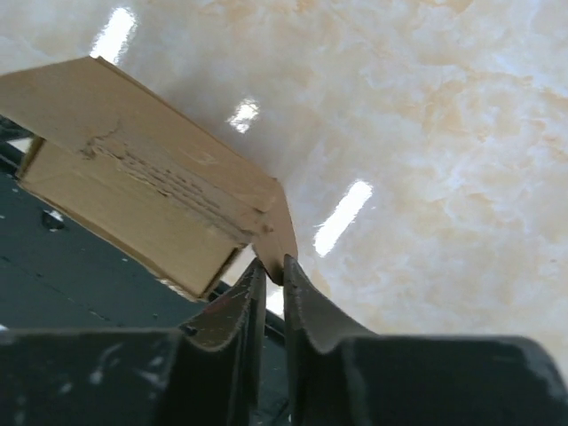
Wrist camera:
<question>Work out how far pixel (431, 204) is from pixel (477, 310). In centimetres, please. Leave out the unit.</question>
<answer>10.6</answer>
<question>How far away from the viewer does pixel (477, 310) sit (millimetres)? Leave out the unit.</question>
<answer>300</answer>
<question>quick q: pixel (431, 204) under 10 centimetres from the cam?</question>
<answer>No</answer>
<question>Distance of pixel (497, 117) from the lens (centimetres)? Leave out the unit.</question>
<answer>26.5</answer>
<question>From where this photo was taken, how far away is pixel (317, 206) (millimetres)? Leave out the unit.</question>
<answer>277</answer>
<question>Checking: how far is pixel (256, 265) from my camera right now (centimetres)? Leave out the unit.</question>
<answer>13.0</answer>
